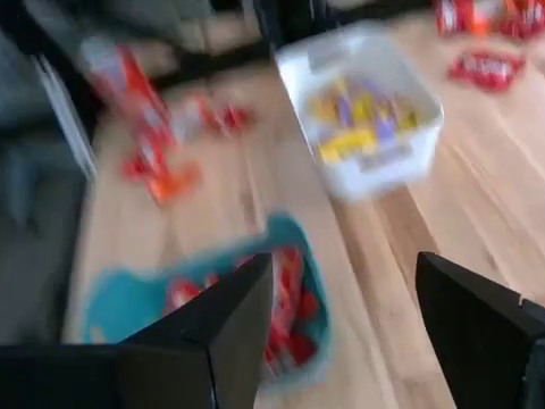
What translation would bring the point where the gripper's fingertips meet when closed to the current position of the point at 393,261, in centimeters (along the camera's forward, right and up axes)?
(25.2, 9.9, -3.9)

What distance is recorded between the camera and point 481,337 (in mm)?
67

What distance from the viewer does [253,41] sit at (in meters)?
0.62

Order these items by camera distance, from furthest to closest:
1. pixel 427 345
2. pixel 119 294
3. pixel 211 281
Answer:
1. pixel 211 281
2. pixel 119 294
3. pixel 427 345

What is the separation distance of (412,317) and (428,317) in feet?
0.85

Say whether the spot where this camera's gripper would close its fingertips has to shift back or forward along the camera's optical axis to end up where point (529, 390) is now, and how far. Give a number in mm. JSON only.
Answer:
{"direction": "back", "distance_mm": 53}

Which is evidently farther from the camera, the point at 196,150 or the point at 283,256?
the point at 196,150

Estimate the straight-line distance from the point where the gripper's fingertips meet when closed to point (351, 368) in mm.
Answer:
248

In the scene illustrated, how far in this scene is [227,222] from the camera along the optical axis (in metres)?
0.45

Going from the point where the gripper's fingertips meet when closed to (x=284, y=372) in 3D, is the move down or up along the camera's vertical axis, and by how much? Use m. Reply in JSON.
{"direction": "down", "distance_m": 0.130}

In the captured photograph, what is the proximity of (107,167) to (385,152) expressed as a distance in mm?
414

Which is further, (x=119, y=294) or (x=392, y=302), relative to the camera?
(x=119, y=294)

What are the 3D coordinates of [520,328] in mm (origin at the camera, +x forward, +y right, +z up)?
(58, 42, -21)

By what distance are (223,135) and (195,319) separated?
488mm

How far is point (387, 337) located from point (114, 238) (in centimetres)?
35.1

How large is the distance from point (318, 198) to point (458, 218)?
15.5 centimetres

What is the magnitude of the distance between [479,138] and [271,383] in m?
0.35

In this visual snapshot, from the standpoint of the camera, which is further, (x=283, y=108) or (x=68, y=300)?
(x=283, y=108)

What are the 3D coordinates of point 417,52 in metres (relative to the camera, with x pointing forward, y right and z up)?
(0.525, 0.215, 0.226)

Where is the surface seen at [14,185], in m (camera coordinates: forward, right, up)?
(1.963, -1.266, 0.092)

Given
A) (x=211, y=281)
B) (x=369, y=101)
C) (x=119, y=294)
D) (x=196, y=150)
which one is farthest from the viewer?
(x=196, y=150)

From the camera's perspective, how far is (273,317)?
0.34 metres

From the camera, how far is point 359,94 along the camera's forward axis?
0.46 metres

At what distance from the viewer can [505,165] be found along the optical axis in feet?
1.25

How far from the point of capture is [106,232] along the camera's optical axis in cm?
49.5

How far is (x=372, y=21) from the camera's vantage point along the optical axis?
586 millimetres

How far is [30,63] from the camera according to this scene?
1.800 ft
